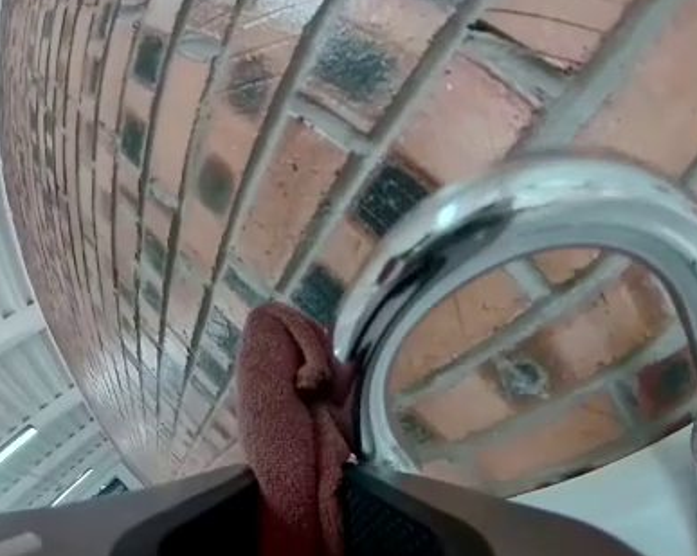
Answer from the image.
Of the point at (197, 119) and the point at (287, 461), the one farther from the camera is the point at (197, 119).
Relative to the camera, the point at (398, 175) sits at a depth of 14.3 cm.
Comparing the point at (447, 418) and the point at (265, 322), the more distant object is the point at (447, 418).
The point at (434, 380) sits 17.4 cm from the camera.
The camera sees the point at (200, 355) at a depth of 29.4 cm.
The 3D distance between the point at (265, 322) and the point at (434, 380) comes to 13.0 cm.
